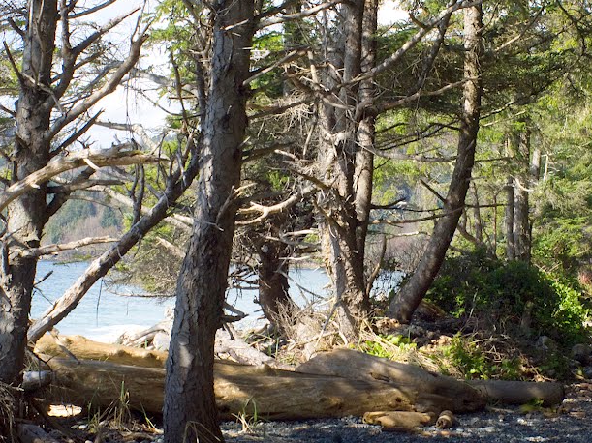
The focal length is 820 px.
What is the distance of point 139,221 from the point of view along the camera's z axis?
21.4ft

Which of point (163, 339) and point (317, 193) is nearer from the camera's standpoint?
point (317, 193)

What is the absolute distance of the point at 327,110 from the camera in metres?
11.4

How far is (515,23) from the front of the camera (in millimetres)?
12297

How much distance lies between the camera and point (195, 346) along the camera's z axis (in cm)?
628

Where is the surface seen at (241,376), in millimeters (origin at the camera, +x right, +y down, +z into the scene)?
(-528, 1523, 7991)

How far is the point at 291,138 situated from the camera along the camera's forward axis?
41.2ft

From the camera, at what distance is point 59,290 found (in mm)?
35275

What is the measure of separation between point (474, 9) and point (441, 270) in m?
4.41

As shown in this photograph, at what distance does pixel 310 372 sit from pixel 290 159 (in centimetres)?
500

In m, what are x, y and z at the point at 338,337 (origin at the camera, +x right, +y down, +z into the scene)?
(0.60, 1.61, 11.30)

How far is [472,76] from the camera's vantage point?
11.6 m

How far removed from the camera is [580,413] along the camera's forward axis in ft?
29.0

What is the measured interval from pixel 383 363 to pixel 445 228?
148 inches

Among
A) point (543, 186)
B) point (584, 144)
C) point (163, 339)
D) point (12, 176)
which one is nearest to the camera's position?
point (12, 176)

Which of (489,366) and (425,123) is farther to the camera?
(425,123)

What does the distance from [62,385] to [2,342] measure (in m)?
1.22

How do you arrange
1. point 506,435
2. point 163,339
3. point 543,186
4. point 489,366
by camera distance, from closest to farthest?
1. point 506,435
2. point 489,366
3. point 163,339
4. point 543,186

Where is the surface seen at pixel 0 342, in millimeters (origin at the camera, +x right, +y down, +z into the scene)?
(-2187, 907, 6209)

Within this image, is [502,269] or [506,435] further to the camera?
[502,269]

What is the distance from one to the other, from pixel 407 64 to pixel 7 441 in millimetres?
8631

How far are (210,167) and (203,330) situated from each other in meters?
1.25

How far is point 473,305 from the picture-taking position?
12.1 meters
